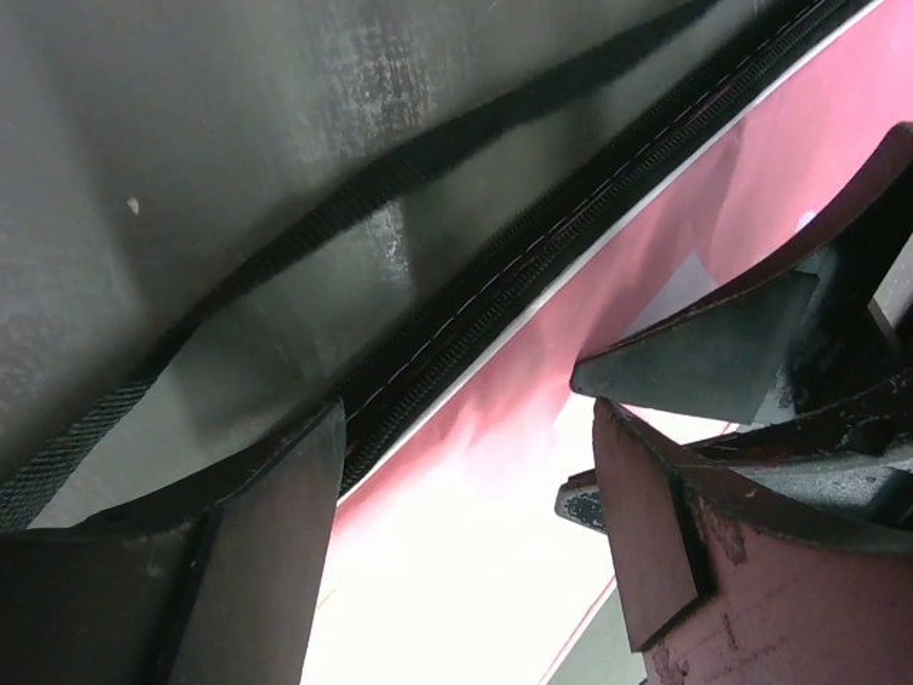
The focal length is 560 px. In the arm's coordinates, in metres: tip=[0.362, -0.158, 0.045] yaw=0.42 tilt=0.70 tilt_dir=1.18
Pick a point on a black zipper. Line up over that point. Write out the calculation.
Black zipper: at (388, 391)
Where the gripper would land: (449, 399)
Offset right in the image: about -0.013 m
Offset up in the image: about 0.000 m
Image right, in the arm's axes = (cos(yaw), sin(yaw)) = (cos(0.42), sin(0.42)) = (0.913, 0.408)
Image up, in the arm's axes = (-sin(yaw), cos(yaw)) = (-0.408, 0.913)
Move = offset right * image right + offset up * image up = -0.013 * (0.913, 0.408) + 0.000 * (-0.408, 0.913) = (-0.012, -0.005) m
Goal = tip + move = (0.362, -0.158) + (-0.012, -0.005) = (0.350, -0.163) m
Distance to move = sqrt((-0.012)^2 + (-0.005)^2) = 0.013 m
Lined up before the move (within 0.02 m)? 0.013 < 0.02, so yes
